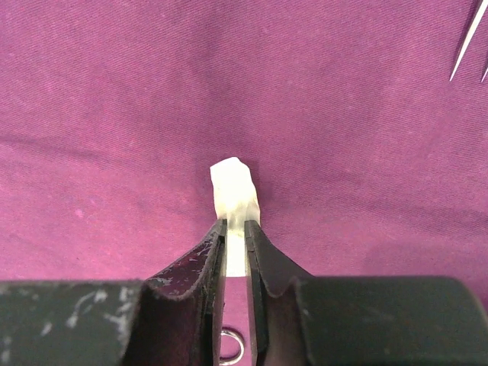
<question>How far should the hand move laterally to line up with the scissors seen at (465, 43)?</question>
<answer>right by 88 mm</answer>
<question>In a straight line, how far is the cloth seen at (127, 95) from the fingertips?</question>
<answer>78 mm</answer>
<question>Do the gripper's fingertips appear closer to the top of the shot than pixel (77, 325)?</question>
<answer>yes</answer>
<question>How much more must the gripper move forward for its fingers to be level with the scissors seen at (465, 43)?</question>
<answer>32 mm</answer>
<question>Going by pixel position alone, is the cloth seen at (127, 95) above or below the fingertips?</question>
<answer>above</answer>
